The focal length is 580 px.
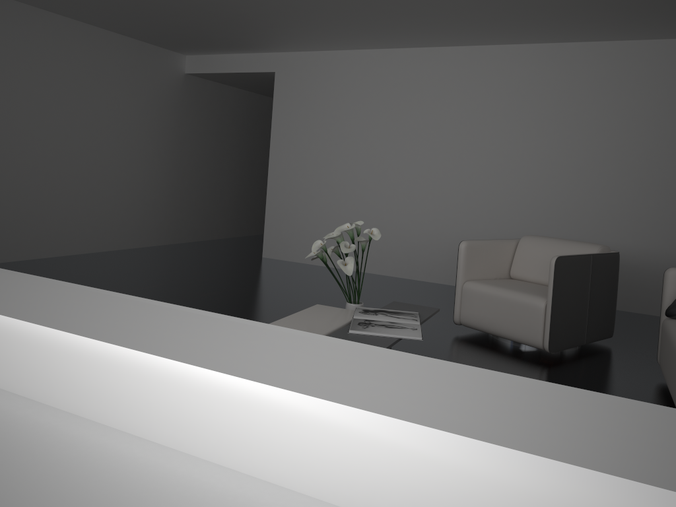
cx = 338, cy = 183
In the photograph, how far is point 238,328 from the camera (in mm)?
489

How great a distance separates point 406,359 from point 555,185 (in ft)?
18.4

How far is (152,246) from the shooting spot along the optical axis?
24.1 ft

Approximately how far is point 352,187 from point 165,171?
8.39 ft

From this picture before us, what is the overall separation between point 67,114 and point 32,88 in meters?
0.47

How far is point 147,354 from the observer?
0.41 meters

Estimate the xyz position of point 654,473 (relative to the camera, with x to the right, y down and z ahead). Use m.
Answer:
(0.16, 0.14, 0.28)

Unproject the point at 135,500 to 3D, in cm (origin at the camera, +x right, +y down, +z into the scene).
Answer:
(-12, 18, 33)

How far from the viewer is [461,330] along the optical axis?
423 centimetres

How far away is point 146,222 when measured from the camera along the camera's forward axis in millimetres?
7238

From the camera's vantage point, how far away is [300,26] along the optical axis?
574 centimetres

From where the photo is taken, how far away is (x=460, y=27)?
5.34m

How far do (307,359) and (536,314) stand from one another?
3558 millimetres

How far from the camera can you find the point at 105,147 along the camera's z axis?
6585mm

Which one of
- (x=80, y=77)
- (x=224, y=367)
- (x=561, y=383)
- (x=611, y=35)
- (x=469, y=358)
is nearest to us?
(x=224, y=367)

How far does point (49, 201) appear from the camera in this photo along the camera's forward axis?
19.7 feet

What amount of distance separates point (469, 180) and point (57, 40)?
446cm

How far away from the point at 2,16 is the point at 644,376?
5.96 meters

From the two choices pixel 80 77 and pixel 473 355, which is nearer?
pixel 473 355

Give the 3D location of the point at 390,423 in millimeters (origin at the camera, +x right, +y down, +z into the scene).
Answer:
(30, 136, 329)

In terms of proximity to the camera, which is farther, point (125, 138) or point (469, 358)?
point (125, 138)

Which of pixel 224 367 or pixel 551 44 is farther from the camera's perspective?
pixel 551 44

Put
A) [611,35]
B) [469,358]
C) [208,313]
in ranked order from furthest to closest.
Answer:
[611,35] > [469,358] > [208,313]
